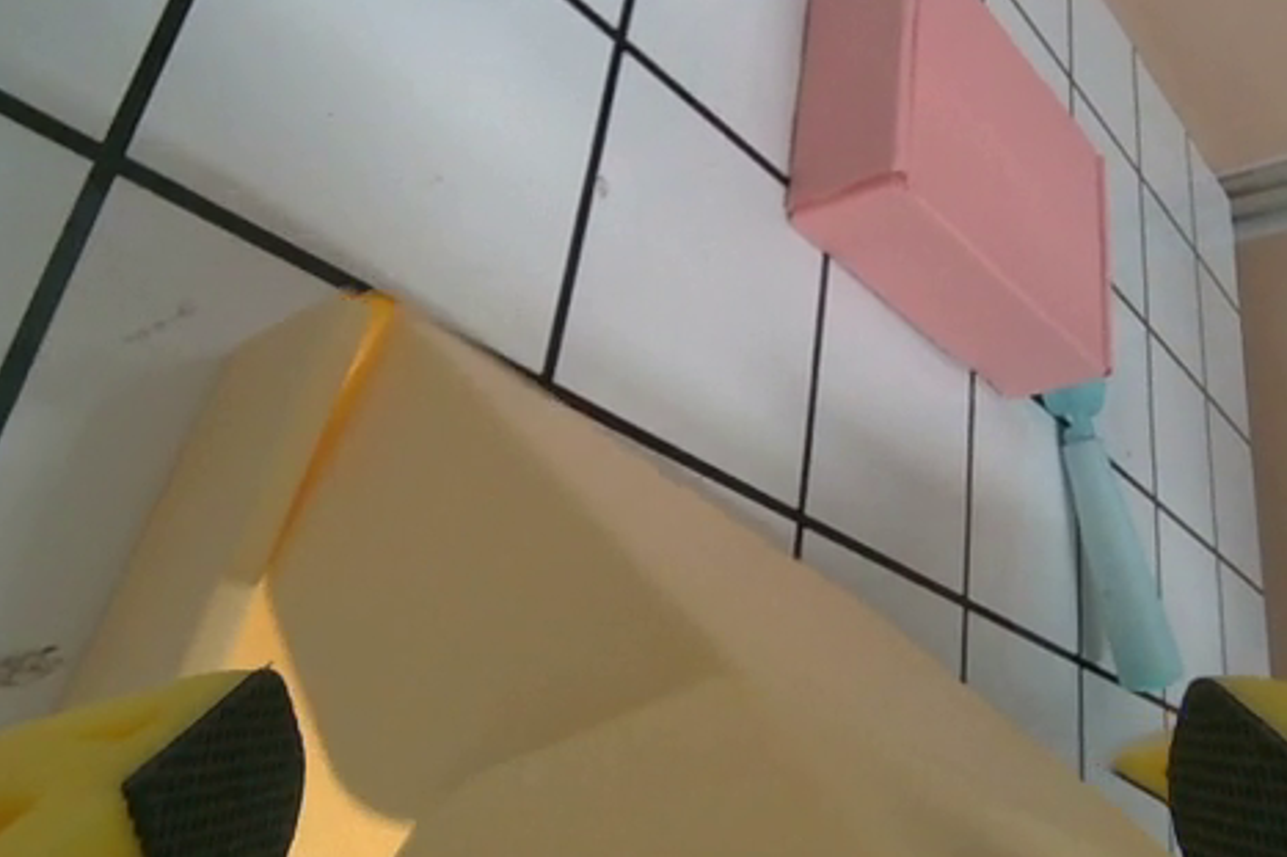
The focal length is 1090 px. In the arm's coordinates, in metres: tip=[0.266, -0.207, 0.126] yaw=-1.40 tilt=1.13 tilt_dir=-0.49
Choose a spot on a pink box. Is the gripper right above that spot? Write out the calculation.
Pink box: at (949, 183)
Going straight down, the gripper lands at: (104, 710)
Offset right in the image ~ 0.200 m
Offset up in the image ~ 0.152 m
Image right, in the arm's axes = (cos(yaw), sin(yaw)) = (cos(-1.40), sin(-1.40)) = (0.170, -0.985)
Image up, in the arm's axes = (-sin(yaw), cos(yaw)) = (0.985, 0.170)
Move = offset right * image right + offset up * image up = 0.200 * (0.170, -0.985) + 0.152 * (0.985, 0.170) = (0.184, -0.171) m
Goal = tip + move = (0.266, -0.207) + (0.184, -0.171) = (0.450, -0.378) m
Length of the move = sqrt(0.184**2 + (-0.171)**2) = 0.251 m
Lined up (within 0.02 m)? 0.251 >= 0.02, so no
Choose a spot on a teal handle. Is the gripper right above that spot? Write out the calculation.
Teal handle: at (1131, 613)
Going straight down, the gripper lands at: (104, 710)
Offset right in the image ~ 0.380 m
Offset up in the image ~ 0.037 m
Image right, in the arm's axes = (cos(yaw), sin(yaw)) = (cos(-1.40), sin(-1.40)) = (0.170, -0.985)
Image up, in the arm's axes = (-sin(yaw), cos(yaw)) = (0.985, 0.170)
Move = offset right * image right + offset up * image up = 0.380 * (0.170, -0.985) + 0.037 * (0.985, 0.170) = (0.101, -0.368) m
Goal = tip + move = (0.266, -0.207) + (0.101, -0.368) = (0.367, -0.575) m
Length of the move = sqrt(0.101**2 + (-0.368)**2) = 0.382 m
Lined up (within 0.02 m)? 0.382 >= 0.02, so no
